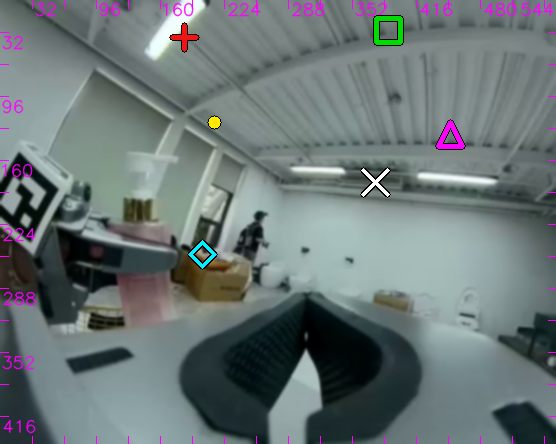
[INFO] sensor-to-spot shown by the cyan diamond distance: 2.95 m
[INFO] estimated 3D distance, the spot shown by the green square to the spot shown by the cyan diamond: 3.41 m
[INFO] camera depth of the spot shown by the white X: 3.26 m
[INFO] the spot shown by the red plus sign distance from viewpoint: 1.43 m
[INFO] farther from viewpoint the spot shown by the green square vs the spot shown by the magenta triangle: the spot shown by the magenta triangle
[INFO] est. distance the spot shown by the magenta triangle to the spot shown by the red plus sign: 3.23 m
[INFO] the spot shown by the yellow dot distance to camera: 3.26 m
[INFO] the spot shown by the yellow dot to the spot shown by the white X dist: 3.13 m
